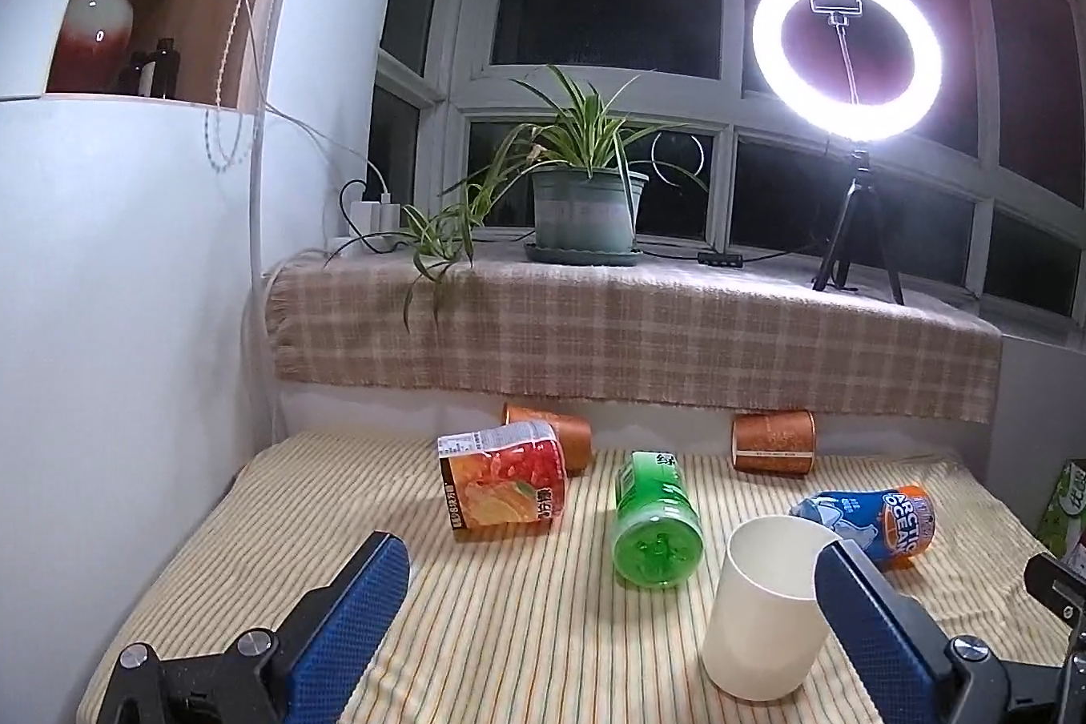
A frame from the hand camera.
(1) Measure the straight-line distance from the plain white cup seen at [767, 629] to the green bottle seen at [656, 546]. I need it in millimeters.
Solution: approximately 119 mm
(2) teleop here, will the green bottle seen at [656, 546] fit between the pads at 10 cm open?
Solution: yep
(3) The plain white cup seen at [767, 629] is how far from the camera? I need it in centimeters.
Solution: approximately 22.2 cm
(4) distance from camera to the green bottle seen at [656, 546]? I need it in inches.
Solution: approximately 13.0 in
